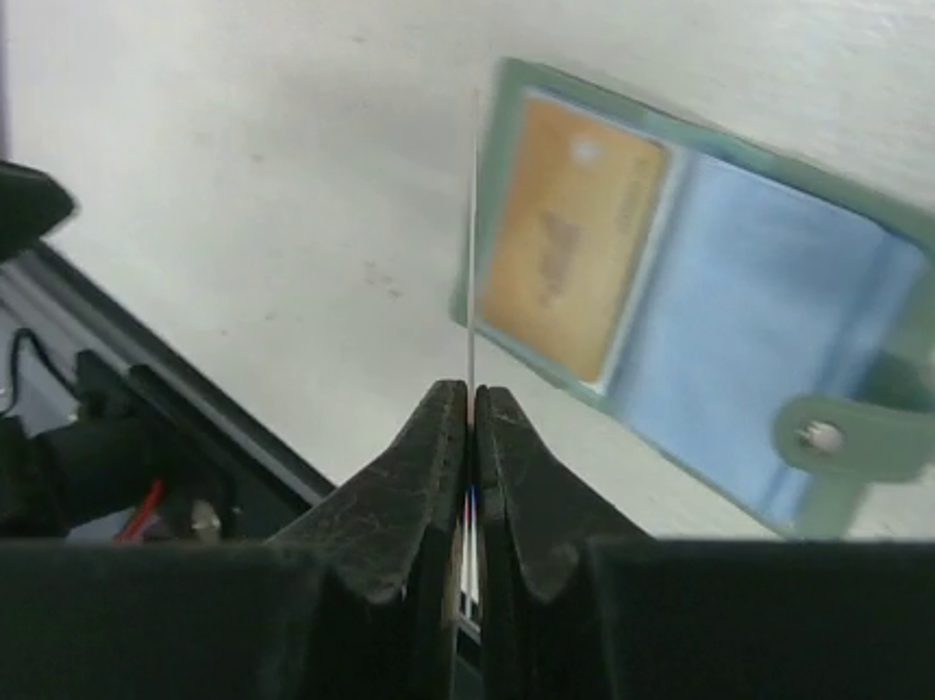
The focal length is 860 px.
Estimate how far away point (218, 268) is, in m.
0.467
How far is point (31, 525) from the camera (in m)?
0.465
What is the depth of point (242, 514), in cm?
49.1
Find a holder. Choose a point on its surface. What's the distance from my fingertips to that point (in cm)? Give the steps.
Where the fingertips would meet: pixel (470, 398), depth: about 14.9 cm
Holder: pixel (775, 316), depth: about 24.4 cm
Ahead = object depth - fingertip depth = 24.4 - 14.9 = 9.5 cm
Right of the fingertips: about 8.5 cm
Down from the fingertips: about -1.1 cm
Total distance = sqrt(ahead^2 + right^2 + down^2) = sqrt(9.5^2 + 8.5^2 + (-1.1)^2) = 12.8 cm
